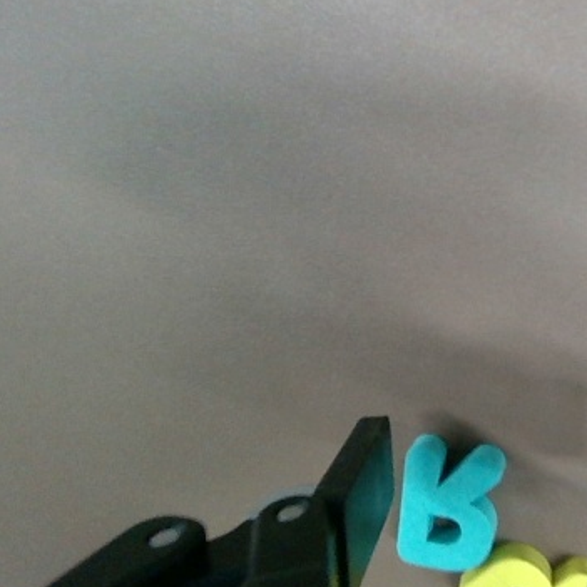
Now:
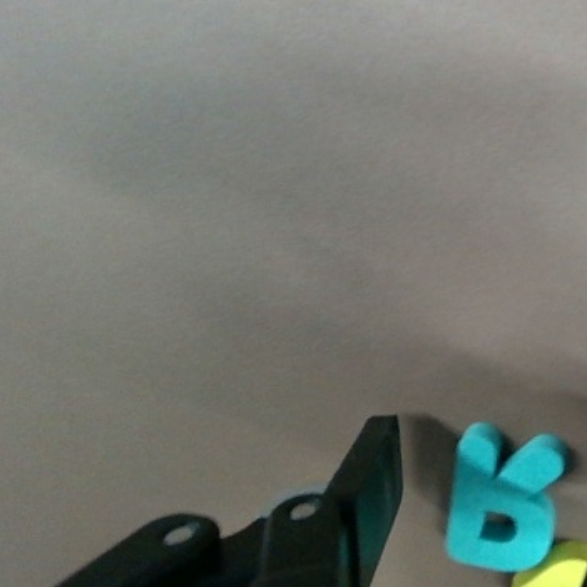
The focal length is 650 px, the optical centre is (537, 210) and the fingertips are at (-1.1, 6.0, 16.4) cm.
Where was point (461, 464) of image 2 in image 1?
[409, 472]
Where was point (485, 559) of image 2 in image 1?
[433, 560]
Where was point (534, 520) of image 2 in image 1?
[476, 524]
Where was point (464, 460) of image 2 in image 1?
[411, 468]
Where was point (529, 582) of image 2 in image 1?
[473, 581]
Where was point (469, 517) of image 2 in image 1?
[417, 521]
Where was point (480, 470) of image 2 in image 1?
[427, 478]
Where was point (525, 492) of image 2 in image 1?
[468, 497]
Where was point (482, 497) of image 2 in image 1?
[429, 502]
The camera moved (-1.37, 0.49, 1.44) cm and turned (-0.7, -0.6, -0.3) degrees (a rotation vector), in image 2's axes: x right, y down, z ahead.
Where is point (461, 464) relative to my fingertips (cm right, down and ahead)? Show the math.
Same point in image 1: (409, 472)
Lens distortion: small
Without the rotation = (409, 472) rotated by (0.7, 0.6, 0.3) degrees = (415, 462)
Shift in x = 415 - 461 = -46 px
Pixels from centre = 415 - 537 = -122 px
Depth = (focal length * move right - pixels from centre * move ahead) / shift = (650 * (-1.37) - (-122) * 1.44) / (-46) = (-890.5 - (-175.68)) / (-46) = -714.82 / (-46) = 15.5 cm
Right of the camera = (x - centre x) * depth / focal length = (461 - 537) * 15.5 / 650 = -1.8 cm
Down from the camera = (y - centre y) * depth / focal length = (464 - 210) * 15.5 / 650 = 6.1 cm
From the fingertips = (right, down, depth) - fingertips = (-1.8, 6.1, 15.5) - (-1.1, 6.0, 16.4) = (-0.7, 0.1, -0.9) cm
Would the fingertips close on that exact spot? yes
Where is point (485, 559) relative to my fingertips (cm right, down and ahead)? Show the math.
Same point in image 1: (433, 560)
Lens distortion: small
Without the rotation = (433, 560) rotated by (0.7, 0.6, 0.3) degrees = (439, 549)
Shift in x = 439 - 485 = -46 px
Pixels from centre = 439 - 537 = -98 px
Depth = (focal length * move right - pixels from centre * move ahead) / shift = (650 * (-1.37) - (-98) * 1.44) / (-46) = (-890.5 - (-141.12)) / (-46) = -749.38 / (-46) = 16.3 cm
Right of the camera = (x - centre x) * depth / focal length = (485 - 537) * 16.3 / 650 = -1.3 cm
Down from the camera = (y - centre y) * depth / focal length = (559 - 210) * 16.3 / 650 = 8.8 cm
From the fingertips = (right, down, depth) - fingertips = (-1.3, 8.8, 16.3) - (-1.1, 6.0, 16.4) = (-0.2, 2.8, -0.1) cm
Would the fingertips close on that exact spot? no
